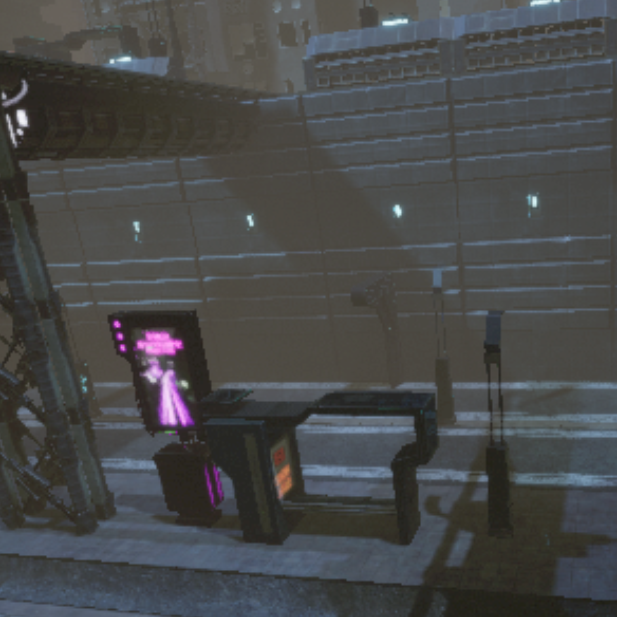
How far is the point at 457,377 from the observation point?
28620 mm

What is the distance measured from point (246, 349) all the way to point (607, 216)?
16998mm

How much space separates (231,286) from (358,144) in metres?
8.59

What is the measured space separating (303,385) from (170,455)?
12.7 metres

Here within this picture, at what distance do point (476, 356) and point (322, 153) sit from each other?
33.9ft

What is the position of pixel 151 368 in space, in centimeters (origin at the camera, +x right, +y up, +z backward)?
(-399, -173, -1883)

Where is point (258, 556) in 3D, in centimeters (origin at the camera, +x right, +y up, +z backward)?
(-124, -642, -1711)

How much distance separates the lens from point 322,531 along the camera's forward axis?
17838 millimetres

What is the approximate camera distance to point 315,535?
17670 millimetres

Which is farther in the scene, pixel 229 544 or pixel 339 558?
pixel 229 544

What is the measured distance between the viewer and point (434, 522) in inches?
679

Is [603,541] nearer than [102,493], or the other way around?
[603,541]

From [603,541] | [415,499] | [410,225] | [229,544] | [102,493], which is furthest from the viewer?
[410,225]

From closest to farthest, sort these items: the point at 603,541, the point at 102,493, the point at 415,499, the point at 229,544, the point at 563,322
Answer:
the point at 603,541, the point at 415,499, the point at 229,544, the point at 102,493, the point at 563,322

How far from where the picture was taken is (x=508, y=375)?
90.8ft

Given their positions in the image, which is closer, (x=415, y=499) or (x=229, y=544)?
(x=415, y=499)

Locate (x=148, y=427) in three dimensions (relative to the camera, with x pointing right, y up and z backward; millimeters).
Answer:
(-4202, -3379, -19213)

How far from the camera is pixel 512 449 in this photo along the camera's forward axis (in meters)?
21.1

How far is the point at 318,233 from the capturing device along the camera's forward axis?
2984cm

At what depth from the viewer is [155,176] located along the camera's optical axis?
3214 centimetres

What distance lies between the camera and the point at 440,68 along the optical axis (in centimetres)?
2659

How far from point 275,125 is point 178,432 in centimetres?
1511

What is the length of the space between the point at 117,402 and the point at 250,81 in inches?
890
